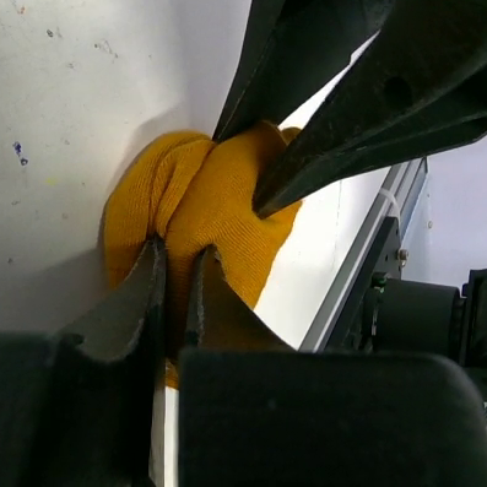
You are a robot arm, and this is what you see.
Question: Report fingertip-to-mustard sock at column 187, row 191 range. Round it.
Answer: approx 2 centimetres

